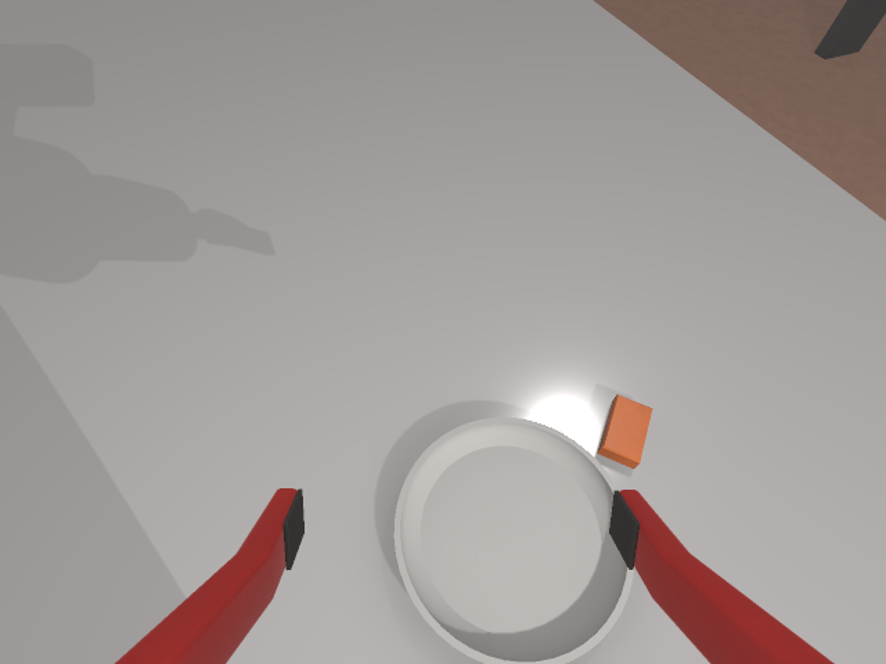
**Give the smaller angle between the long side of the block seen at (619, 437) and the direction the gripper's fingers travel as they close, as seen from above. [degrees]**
65

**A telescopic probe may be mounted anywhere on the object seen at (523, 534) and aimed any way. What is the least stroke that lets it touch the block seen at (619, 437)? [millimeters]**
13

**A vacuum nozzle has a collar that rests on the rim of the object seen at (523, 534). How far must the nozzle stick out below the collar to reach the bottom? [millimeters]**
13

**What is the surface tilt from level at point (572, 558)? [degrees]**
0

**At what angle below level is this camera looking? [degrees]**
55

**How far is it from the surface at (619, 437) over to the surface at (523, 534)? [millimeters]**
99

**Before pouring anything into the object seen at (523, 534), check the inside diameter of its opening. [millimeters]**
145

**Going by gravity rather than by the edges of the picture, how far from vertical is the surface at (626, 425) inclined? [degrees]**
90

